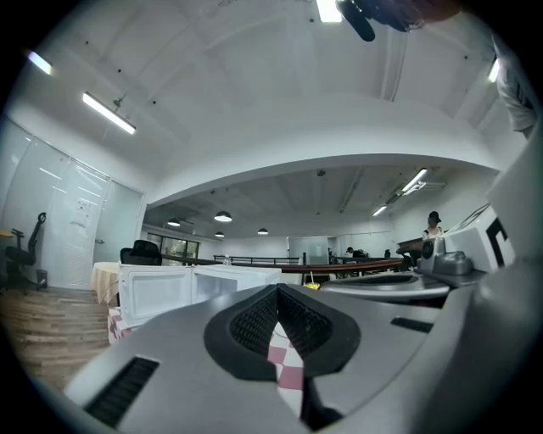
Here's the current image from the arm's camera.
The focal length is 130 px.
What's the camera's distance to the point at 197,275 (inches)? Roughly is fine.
Approx. 24 inches
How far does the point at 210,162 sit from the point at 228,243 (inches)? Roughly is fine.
Approx. 185 inches
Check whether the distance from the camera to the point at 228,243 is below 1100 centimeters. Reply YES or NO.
YES
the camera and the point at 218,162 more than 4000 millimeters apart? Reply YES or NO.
NO
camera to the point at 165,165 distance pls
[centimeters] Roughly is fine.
Approx. 275 centimeters
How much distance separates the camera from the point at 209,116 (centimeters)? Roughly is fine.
Approx. 210 centimeters
